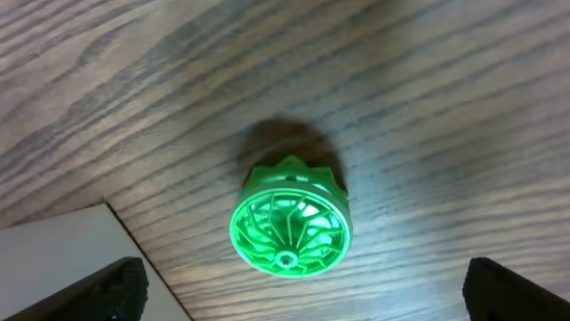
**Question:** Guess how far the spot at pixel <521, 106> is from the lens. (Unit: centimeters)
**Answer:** 12.7 centimeters or so.

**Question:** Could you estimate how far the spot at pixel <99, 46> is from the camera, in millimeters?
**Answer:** Looks like 133 millimeters.

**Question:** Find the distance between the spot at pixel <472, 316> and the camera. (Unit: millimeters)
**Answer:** Looks like 90 millimeters.

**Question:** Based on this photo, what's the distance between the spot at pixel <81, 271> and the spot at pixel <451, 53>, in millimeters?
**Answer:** Just about 177 millimeters.

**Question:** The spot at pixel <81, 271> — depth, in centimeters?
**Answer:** It's roughly 15.2 centimeters from the lens.

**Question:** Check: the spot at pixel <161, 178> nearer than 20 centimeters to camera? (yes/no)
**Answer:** yes

